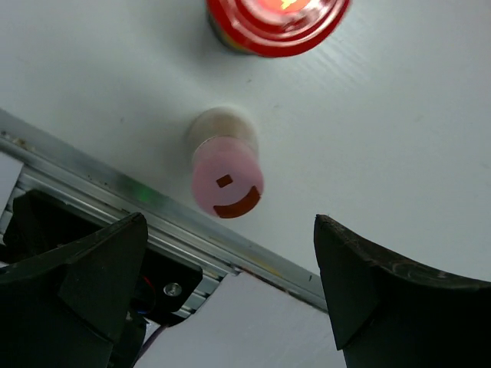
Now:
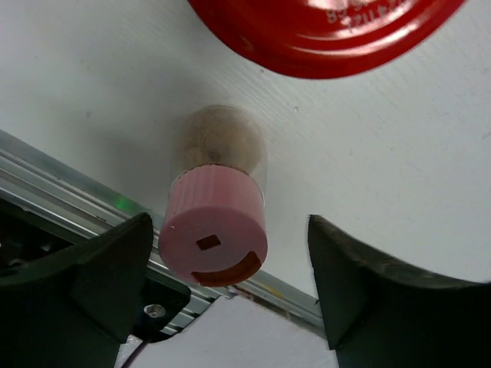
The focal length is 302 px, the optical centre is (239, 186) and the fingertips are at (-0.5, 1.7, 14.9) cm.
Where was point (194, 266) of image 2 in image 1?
[215, 200]
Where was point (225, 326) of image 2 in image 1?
[233, 304]
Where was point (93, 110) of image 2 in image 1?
[125, 116]
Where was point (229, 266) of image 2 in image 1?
[239, 199]
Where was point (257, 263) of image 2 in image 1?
[257, 195]
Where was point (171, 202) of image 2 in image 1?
[196, 159]
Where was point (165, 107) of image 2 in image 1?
[179, 111]
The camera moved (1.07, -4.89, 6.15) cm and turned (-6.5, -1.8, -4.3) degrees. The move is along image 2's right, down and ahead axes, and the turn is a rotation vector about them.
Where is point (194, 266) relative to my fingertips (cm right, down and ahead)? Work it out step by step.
Match in image 1: (215, 200)
Lens distortion: small
Without the rotation = (215, 200) rotated by (6.5, 1.8, 4.3) degrees = (225, 164)
Disparity in y = 164 - 266 = -102 px
Pixels from centre = 164 - 186 = -22 px
Depth = (focal length * move down - pixels from centre * move ahead) / disparity = (302 * (-4.89) - (-22) * 6.15) / (-102) = (-1476.78 - (-135.3)) / (-102) = -1341.48 / (-102) = 13.2 cm
Right of the camera = (x - centre x) * depth / focal length = (194 - 239) * 13.2 / 302 = -2.0 cm
Down from the camera = (y - centre y) * depth / focal length = (266 - 186) * 13.2 / 302 = 3.5 cm
Offset = (right, down, depth) - fingertips = (-2.0, 3.5, 13.2) - (-0.5, 1.7, 14.9) = (-1.5, 1.8, -1.7) cm
Between the fingers? maybe
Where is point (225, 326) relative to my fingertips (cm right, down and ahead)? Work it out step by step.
Match in image 1: (233, 304)
Lens distortion: small
Without the rotation = (233, 304) rotated by (6.5, 1.8, 4.3) degrees = (235, 266)
Disparity in y = 266 - 326 = -60 px
Pixels from centre = 266 - 186 = 80 px
Depth = (focal length * move down - pixels from centre * move ahead) / disparity = (302 * (-4.89) - 80 * 6.15) / (-60) = (-1476.78 - 492) / (-60) = -1968.78 / (-60) = 32.8 cm
Right of the camera = (x - centre x) * depth / focal length = (225 - 239) * 32.8 / 302 = -1.5 cm
Down from the camera = (y - centre y) * depth / focal length = (326 - 186) * 32.8 / 302 = 15.2 cm
Offset = (right, down, depth) - fingertips = (-1.5, 15.2, 32.8) - (-0.5, 1.7, 14.9) = (-1.0, 13.5, 17.9) cm
Between the fingers? no
